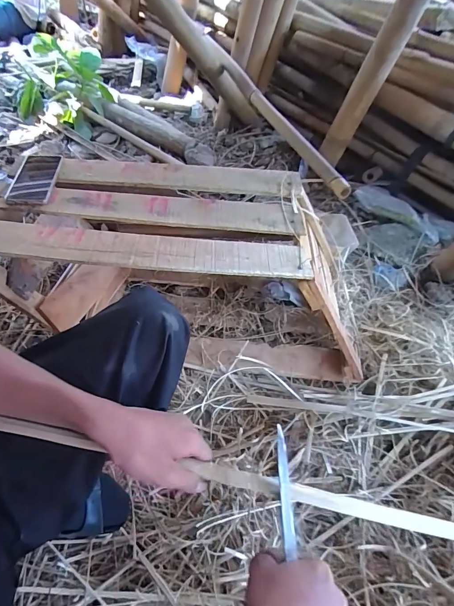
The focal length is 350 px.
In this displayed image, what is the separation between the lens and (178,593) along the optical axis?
52.3cm

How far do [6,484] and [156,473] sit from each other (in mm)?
183

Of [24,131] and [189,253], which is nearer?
[189,253]

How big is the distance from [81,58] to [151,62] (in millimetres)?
500

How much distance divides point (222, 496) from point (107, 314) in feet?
1.349

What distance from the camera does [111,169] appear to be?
0.676 meters

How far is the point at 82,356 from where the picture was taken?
1.256 ft

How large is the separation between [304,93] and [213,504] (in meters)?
1.526

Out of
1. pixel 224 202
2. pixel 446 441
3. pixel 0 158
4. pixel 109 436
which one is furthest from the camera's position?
pixel 0 158

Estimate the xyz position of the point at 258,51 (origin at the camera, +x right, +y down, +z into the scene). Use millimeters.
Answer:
(102, -962, 1346)

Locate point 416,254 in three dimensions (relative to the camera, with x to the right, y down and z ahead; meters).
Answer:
(0.557, -0.150, 1.160)

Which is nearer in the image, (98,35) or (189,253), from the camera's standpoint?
(189,253)

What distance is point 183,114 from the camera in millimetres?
1464

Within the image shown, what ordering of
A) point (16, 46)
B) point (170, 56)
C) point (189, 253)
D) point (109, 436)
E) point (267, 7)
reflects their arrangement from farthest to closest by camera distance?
point (170, 56) → point (16, 46) → point (267, 7) → point (189, 253) → point (109, 436)

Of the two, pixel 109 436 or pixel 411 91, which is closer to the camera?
pixel 109 436

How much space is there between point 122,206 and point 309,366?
537 millimetres

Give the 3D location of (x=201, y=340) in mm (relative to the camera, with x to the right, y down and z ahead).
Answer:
(-70, 85, 807)

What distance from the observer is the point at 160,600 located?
51.8 centimetres

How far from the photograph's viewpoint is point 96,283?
2.407ft

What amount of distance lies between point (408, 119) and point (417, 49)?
20.5 centimetres

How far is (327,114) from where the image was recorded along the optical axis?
1460 millimetres

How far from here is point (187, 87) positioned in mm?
1679

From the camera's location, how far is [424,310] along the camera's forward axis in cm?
99.9
